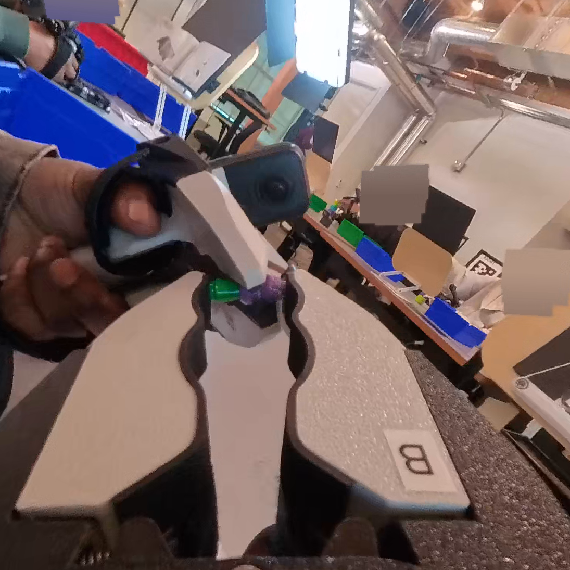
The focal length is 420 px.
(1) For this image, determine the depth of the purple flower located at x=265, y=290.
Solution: It's about 5.0 in away.
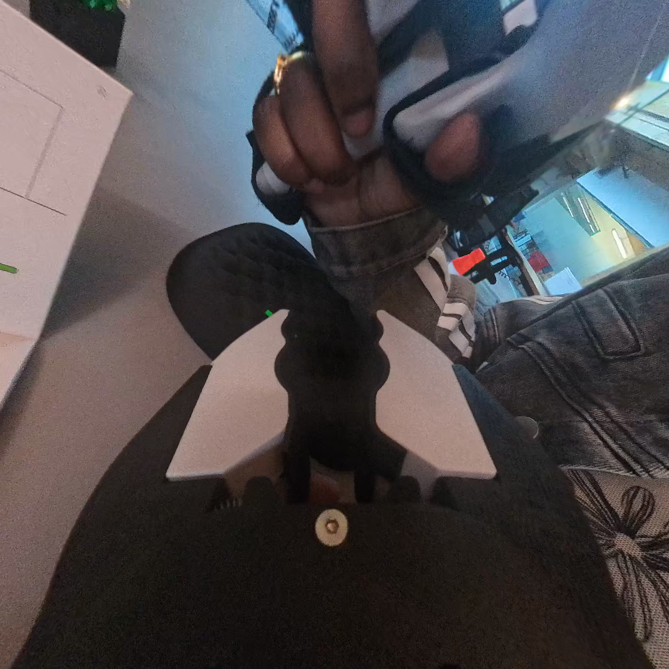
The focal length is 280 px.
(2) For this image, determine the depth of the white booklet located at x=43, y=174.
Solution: It's about 3.8 in away.
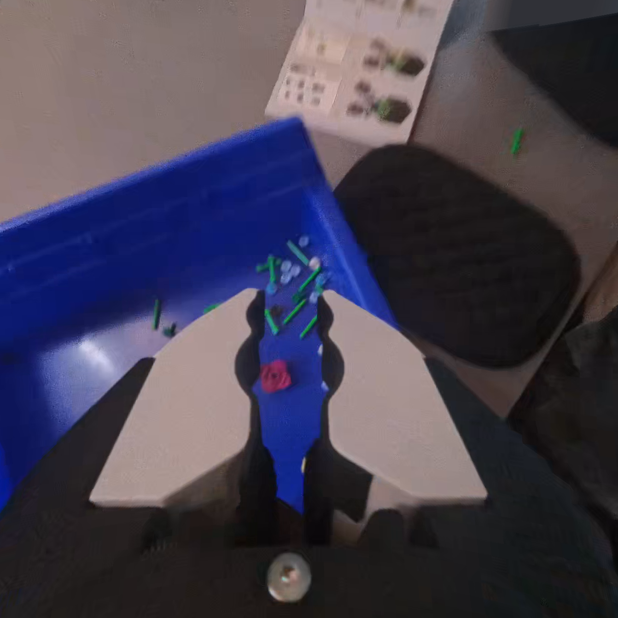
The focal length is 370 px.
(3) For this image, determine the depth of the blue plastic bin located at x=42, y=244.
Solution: It's about 7.8 in away.
